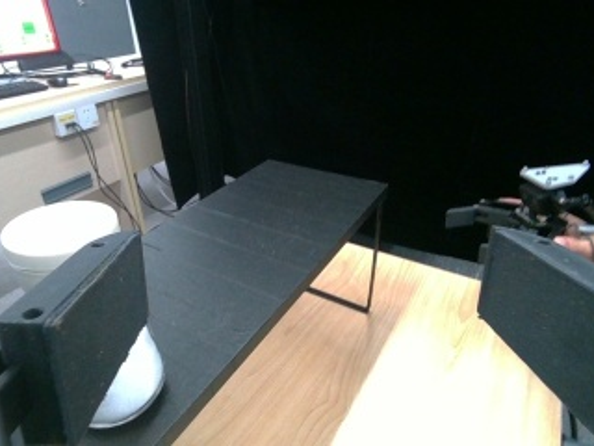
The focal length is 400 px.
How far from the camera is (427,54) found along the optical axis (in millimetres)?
1189

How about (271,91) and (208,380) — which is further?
(271,91)

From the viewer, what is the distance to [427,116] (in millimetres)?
1275

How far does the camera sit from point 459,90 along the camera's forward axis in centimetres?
119.5

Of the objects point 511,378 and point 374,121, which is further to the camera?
point 374,121

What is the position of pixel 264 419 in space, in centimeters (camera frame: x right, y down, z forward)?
(-3.8, 22.5, 46.0)

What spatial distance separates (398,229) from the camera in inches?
61.94

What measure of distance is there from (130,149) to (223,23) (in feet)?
2.20

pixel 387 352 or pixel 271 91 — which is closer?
pixel 387 352

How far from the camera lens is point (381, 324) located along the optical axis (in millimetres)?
594

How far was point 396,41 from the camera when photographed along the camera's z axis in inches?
47.81

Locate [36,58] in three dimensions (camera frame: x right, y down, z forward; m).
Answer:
(-1.198, -0.755, 1.765)

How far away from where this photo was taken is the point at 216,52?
1.55 m

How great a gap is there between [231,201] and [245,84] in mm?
1203

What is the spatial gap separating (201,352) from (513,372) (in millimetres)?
421

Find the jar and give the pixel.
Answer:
[58, 244]

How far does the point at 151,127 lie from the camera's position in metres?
1.79

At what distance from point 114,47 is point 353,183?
2.18 metres
